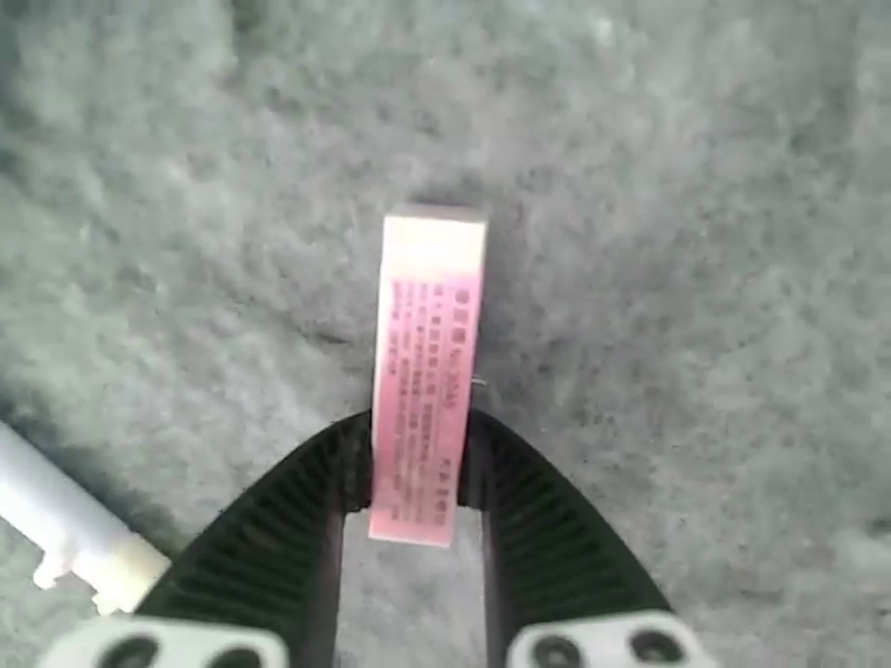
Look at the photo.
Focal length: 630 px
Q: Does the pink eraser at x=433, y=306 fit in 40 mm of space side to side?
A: Yes
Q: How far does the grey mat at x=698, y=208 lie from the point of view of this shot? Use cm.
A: 10.7
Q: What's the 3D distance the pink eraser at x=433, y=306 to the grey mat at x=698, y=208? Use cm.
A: 4.8
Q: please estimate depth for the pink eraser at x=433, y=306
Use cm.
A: 10.1
